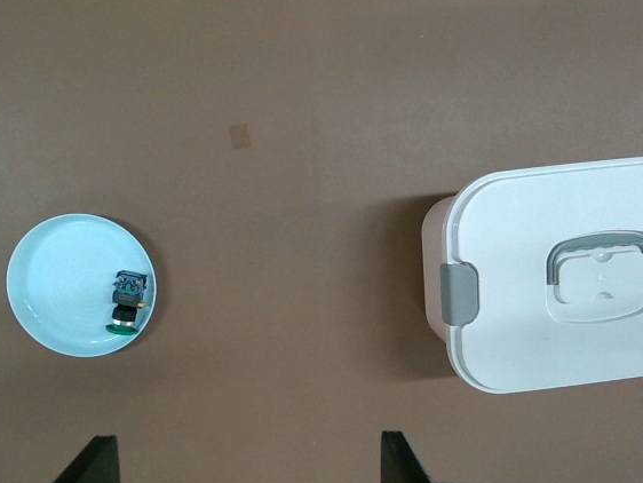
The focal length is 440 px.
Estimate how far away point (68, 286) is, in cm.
57.5
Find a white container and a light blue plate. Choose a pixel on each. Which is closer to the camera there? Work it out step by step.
White container: at (534, 250), depth: about 45.5 cm
Light blue plate: at (66, 261), depth: about 57.0 cm
Compare the depths: 45.5 < 57.0
Answer: white container
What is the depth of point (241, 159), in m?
0.569
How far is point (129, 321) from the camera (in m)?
0.562
